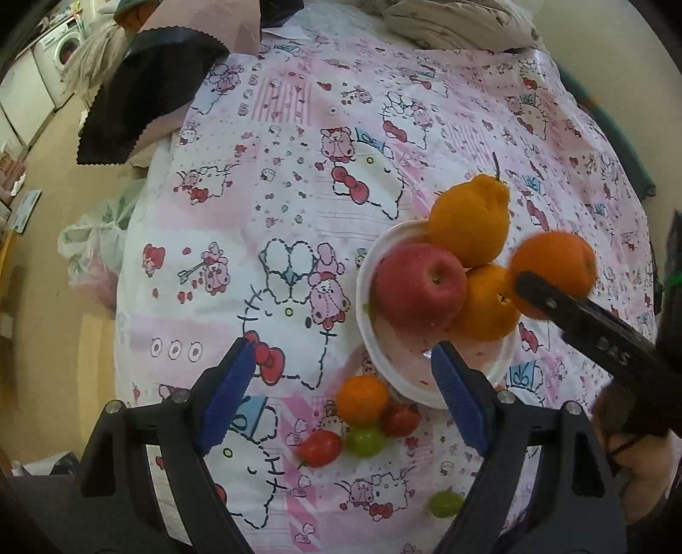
The smooth glossy red apple: how wide?

8.3 cm.

Distance, the orange @ (469, 216) to the smooth glossy red apple @ (420, 281)?

7.8 cm.

Tell me how far into the scene the orange @ (469, 216) sits, measured from the camera.

21.1 cm.

